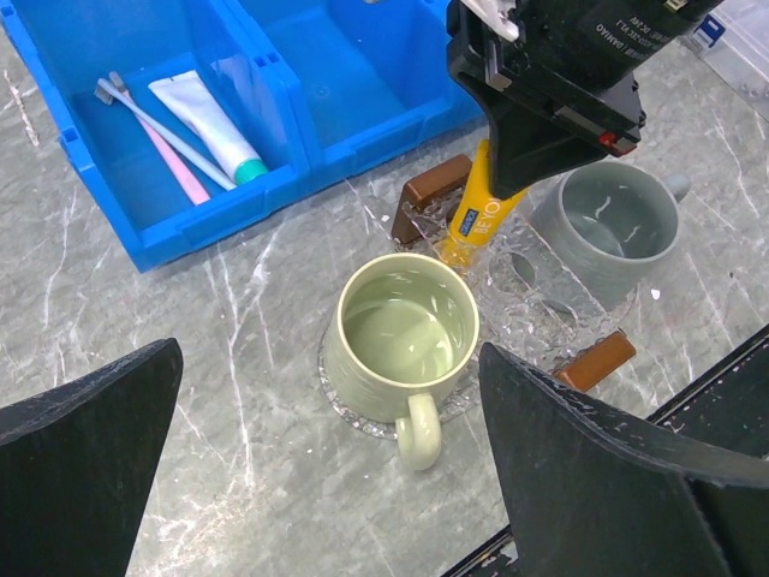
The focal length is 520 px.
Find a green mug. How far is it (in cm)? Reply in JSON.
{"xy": [401, 335], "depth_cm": 40.5}
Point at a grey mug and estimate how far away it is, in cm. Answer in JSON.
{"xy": [607, 215], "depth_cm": 43.7}
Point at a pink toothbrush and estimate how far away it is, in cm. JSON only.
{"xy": [190, 183], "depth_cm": 45.1}
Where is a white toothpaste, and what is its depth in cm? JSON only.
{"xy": [183, 93], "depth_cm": 48.0}
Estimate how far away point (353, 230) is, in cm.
45.5
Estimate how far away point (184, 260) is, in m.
0.433
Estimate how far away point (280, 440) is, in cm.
37.8
